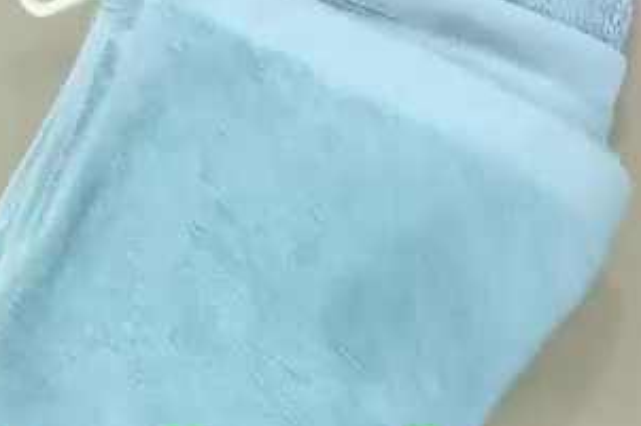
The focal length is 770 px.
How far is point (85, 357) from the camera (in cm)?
24.7
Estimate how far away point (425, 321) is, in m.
0.234
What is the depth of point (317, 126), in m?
0.234
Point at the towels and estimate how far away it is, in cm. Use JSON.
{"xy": [302, 170], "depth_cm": 23.6}
